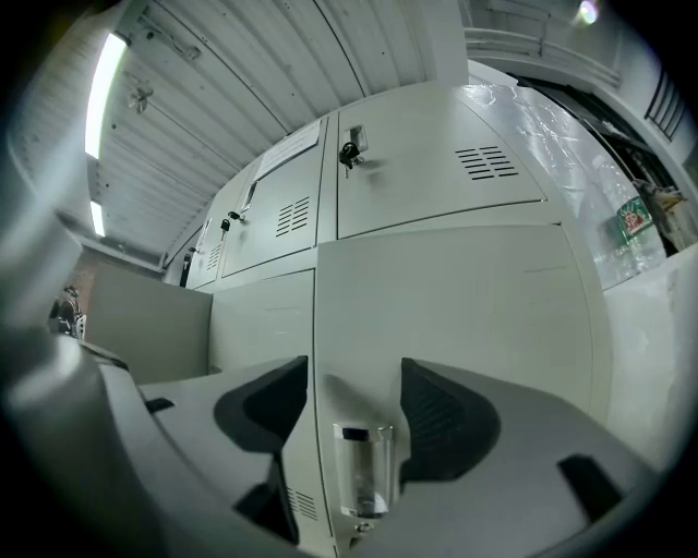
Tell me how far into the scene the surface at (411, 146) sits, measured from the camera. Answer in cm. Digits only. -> 19.7
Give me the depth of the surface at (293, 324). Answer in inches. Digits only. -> 7.6
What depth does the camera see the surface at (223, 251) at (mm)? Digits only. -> 340
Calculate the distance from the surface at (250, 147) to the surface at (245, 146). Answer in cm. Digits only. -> 4.6
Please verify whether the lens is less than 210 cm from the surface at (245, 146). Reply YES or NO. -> YES
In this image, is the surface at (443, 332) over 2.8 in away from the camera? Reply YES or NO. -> YES
